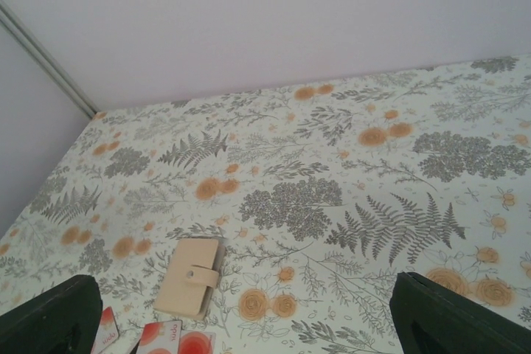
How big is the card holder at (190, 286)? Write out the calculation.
Actual size ≈ 10.9 cm
Opposite edges: (177, 315), (207, 237)
Size in pixels = √((207 - 177)² + (315 - 237)²) = 84 px
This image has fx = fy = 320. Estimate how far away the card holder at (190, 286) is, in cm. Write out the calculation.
Depth = focal length × actual size / size in pixels = 320 × 10.9 / 84 = 41.5 cm
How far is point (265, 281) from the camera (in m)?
0.406
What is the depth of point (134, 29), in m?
0.647
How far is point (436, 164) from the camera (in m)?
0.421
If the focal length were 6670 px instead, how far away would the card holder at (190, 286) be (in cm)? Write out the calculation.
Depth = focal length × actual size / size in pixels = 6670 × 10.9 / 84 = 865.5 cm
